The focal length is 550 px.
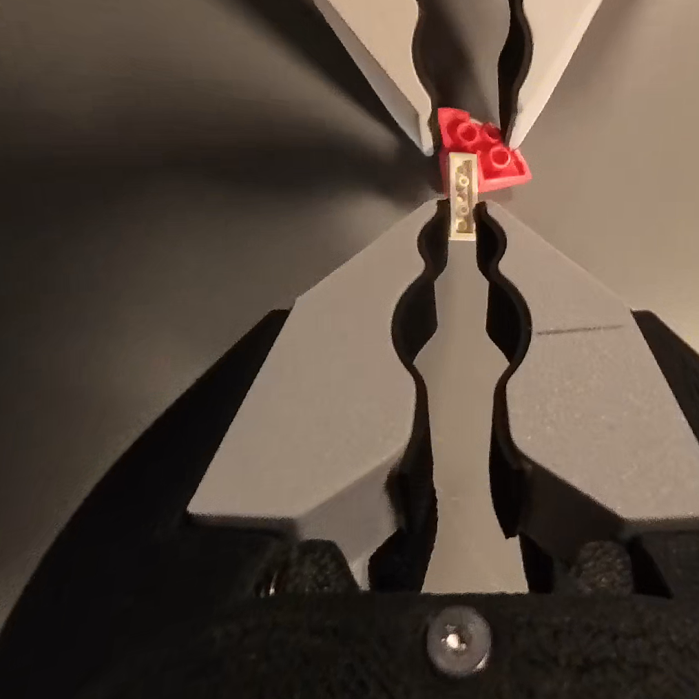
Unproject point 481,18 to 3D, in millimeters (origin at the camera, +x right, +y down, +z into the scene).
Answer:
(39, -98, 145)

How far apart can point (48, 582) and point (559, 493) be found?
56mm

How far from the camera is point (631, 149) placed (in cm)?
15.2

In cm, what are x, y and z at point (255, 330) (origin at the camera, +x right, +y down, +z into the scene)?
(-1.4, -0.5, 9.9)

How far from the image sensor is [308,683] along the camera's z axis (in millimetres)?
55

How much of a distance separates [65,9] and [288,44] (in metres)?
0.056

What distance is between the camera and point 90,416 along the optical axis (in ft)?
0.567

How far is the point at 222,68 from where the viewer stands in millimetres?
152

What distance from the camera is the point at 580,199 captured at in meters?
0.156

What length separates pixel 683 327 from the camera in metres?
0.163

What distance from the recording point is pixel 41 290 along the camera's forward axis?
166 millimetres

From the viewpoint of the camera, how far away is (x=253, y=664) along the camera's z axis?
57 mm

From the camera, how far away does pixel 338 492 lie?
0.237ft

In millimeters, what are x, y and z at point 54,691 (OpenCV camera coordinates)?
(-25, 29, 63)
